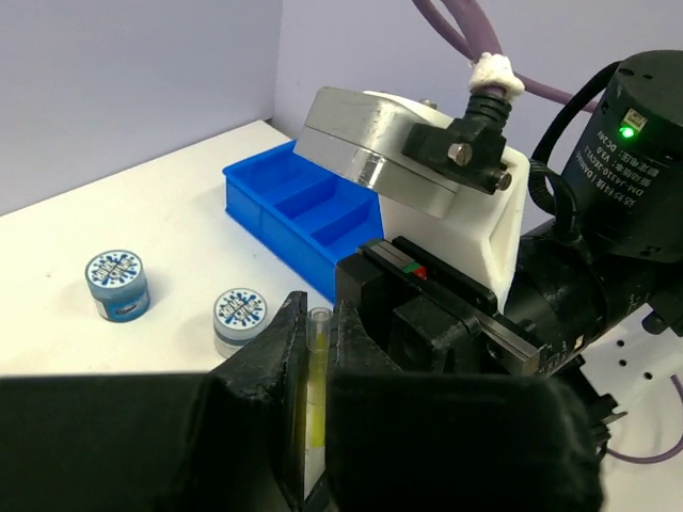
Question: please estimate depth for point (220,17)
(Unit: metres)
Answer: About 0.701 m from the camera.

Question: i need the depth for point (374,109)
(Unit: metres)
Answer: 0.104 m from the camera.

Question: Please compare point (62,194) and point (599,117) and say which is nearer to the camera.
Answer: Closer: point (599,117)

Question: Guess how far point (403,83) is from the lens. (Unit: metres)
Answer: Somewhere near 0.719 m.

